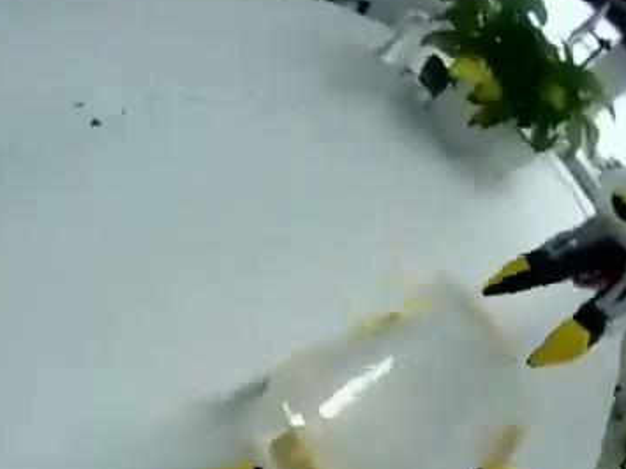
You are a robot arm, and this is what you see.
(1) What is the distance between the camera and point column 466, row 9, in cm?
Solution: Its depth is about 48.6cm.
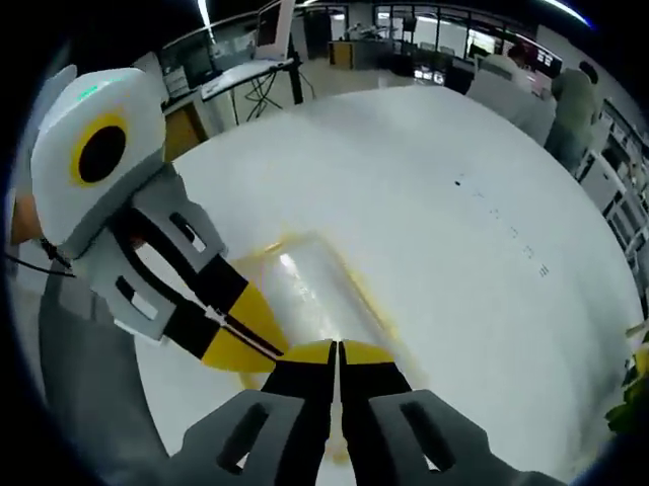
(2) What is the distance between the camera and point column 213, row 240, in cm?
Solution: Its depth is about 10.3cm.
